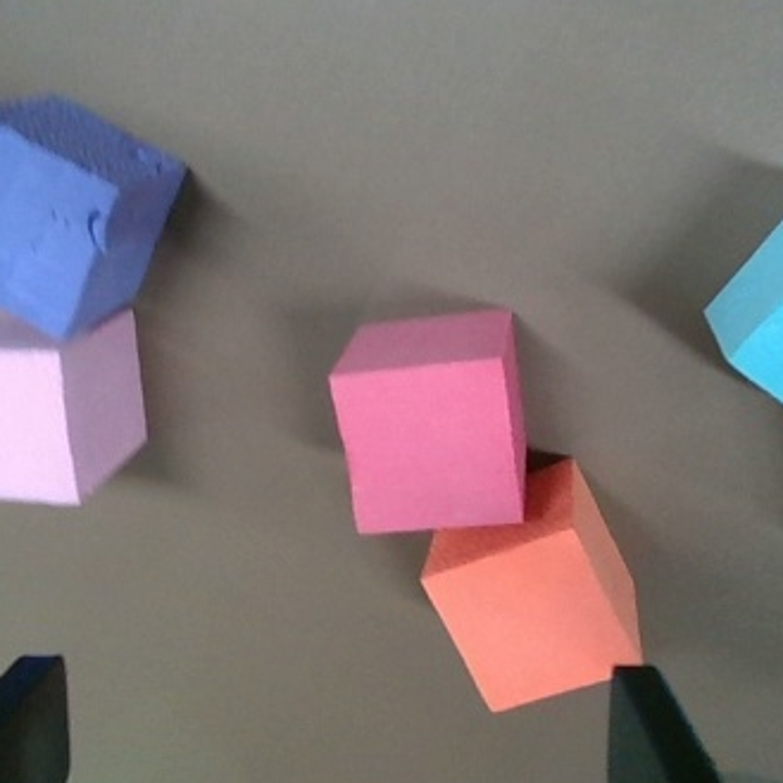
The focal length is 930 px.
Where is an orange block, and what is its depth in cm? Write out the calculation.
Position in the image: (536, 603)
Endpoints: (501, 527), (581, 686)
Size in the image = √((581 - 501)² + (686 - 527)²) = 178 px
Actual size ≈ 6.5 cm
Distance from the camera = focal length × actual size / size in the image = 930 × 6.5 / 178 = 34.0 cm
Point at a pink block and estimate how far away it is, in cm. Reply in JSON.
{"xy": [424, 389], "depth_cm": 30.6}
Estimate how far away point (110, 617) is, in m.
0.435
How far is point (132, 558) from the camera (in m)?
0.422
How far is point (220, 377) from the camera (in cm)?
38.5
